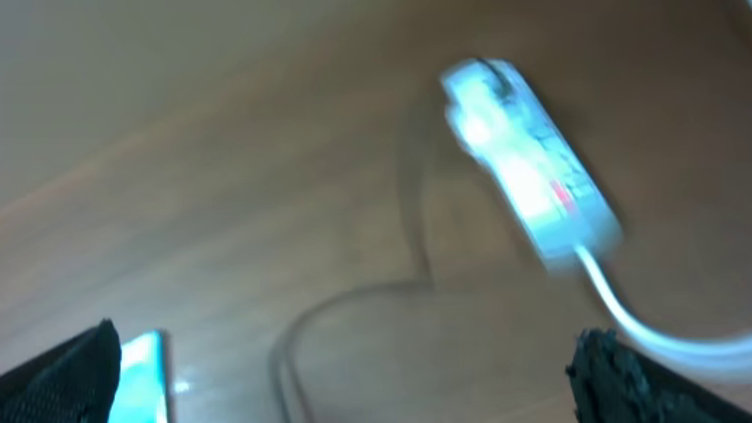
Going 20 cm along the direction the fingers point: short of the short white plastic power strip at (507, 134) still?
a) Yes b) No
a
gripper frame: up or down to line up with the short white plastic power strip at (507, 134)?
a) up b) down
b
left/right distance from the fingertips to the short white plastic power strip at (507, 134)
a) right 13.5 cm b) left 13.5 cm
a
